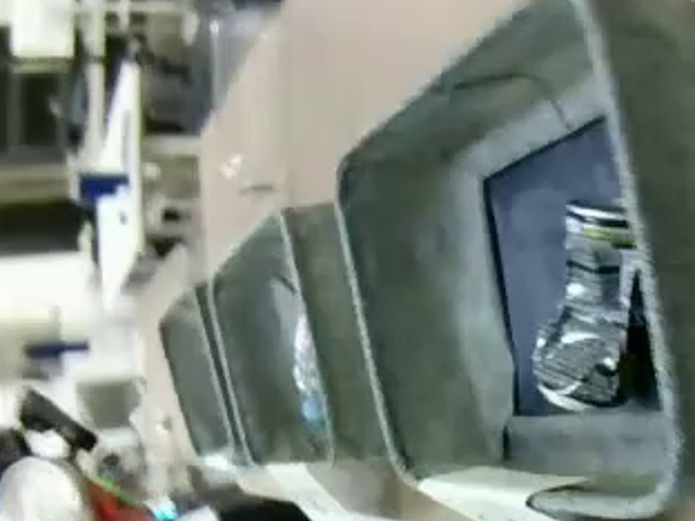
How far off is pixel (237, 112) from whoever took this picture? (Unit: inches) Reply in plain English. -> Pixel (237, 112) sits about 46.5 inches away.
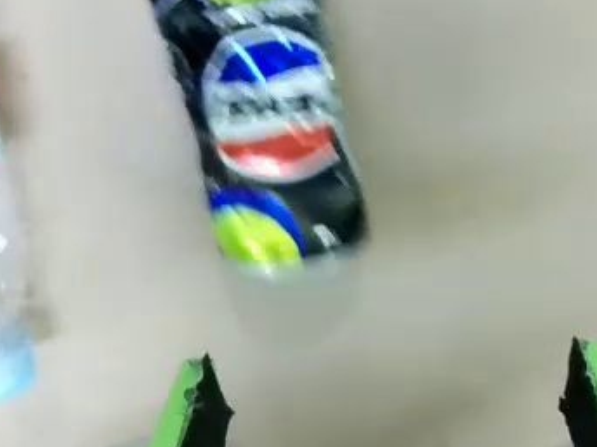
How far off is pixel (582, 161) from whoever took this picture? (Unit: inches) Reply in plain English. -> Pixel (582, 161) sits about 9.4 inches away.
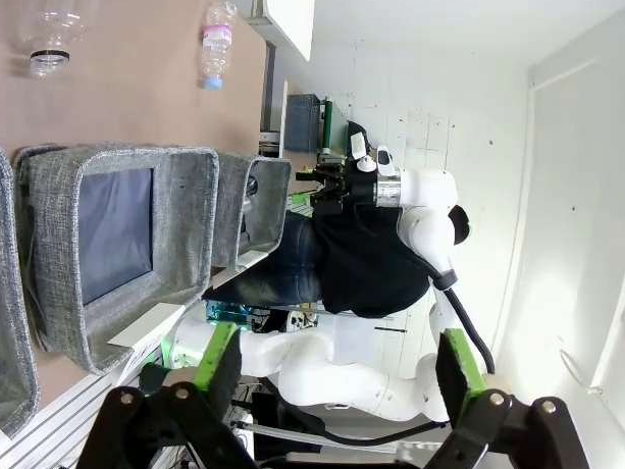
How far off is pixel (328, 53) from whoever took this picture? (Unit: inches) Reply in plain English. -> Pixel (328, 53) sits about 143.1 inches away.
